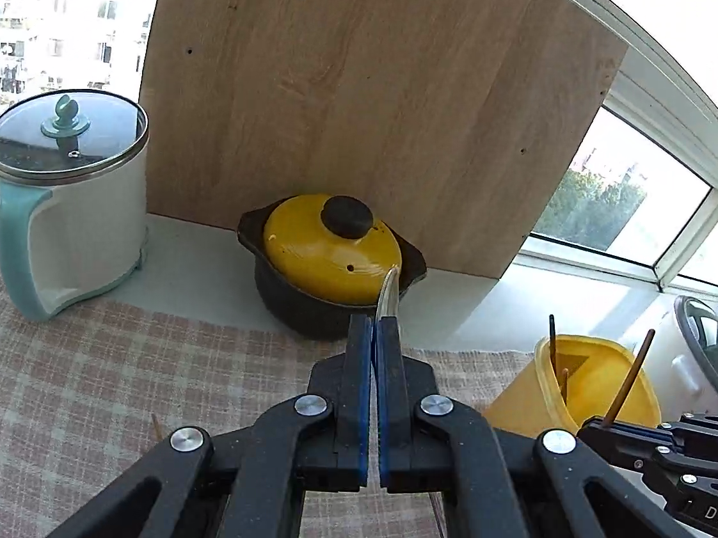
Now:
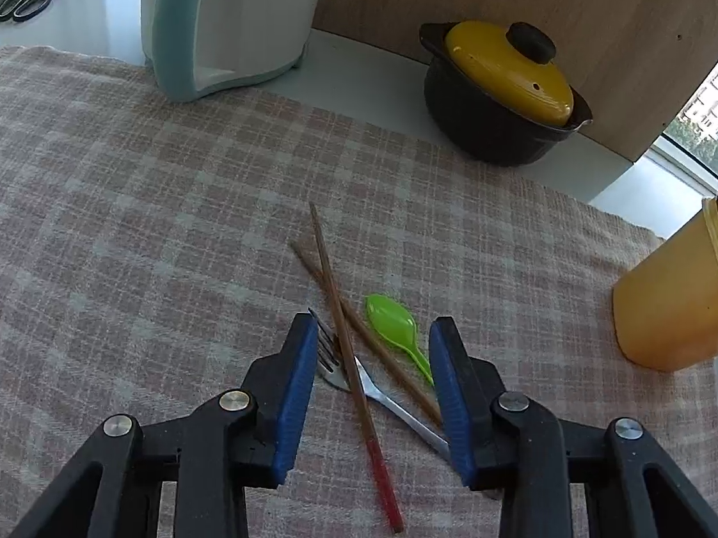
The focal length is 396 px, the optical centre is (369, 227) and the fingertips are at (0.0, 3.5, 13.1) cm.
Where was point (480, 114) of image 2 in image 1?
[298, 304]
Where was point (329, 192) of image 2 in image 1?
[170, 400]
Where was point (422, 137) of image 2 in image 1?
[254, 326]
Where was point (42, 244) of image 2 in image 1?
out of view
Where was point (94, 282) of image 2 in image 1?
[2, 485]
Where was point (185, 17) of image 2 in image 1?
[20, 263]
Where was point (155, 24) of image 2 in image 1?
[1, 265]
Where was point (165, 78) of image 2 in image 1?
[20, 306]
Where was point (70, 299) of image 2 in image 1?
out of view
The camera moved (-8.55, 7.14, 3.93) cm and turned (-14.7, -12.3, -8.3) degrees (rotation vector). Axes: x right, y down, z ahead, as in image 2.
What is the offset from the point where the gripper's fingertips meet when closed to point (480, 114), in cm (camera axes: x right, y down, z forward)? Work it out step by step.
Match in image 1: (298, 304)
Lens distortion: too large to triangulate
Estimated depth ≈ 32.2 cm
Right of the camera ≈ 9.5 cm
Down from the camera ≈ -9.8 cm
From the fingertips = (right, down, depth) − fingertips = (9.5, -9.8, 32.2) − (0.0, 3.5, 13.1) = (9.5, -13.3, 19.1) cm
Is that point where the fingertips would close? no
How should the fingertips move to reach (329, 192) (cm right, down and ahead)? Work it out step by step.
Match in image 1: (170, 400)
Lens distortion: too large to triangulate
Estimated depth ≈ 29.5 cm
Right of the camera = (x − centre x) × depth / focal length = (329 − 369) × 29.5 / 396 = -3.0 cm
Down from the camera = (y − centre y) × depth / focal length = (192 − 227) × 29.5 / 396 = -2.6 cm
From the fingertips = (right, down, depth) − fingertips = (-3.0, -2.6, 29.5) − (0.0, 3.5, 13.1) = (-3.0, -6.1, 16.4) cm
Is that point where the fingertips would close? no
